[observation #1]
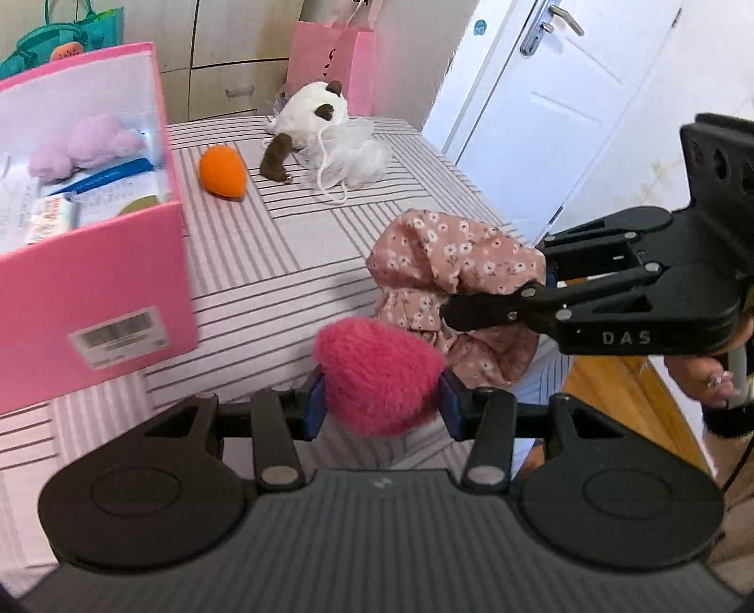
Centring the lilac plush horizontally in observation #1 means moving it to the right.
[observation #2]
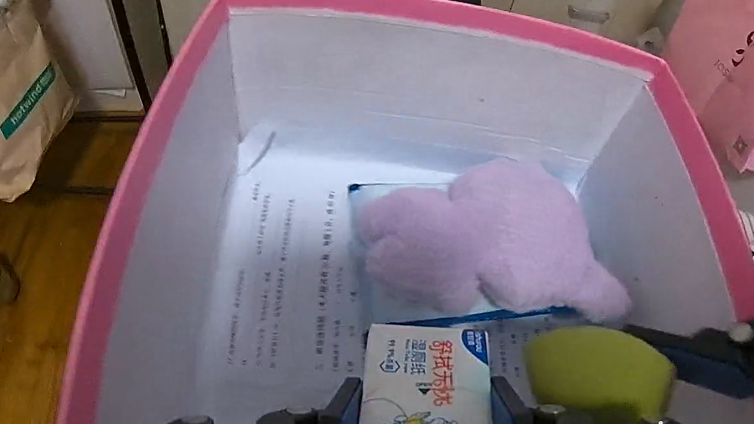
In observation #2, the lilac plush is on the right.
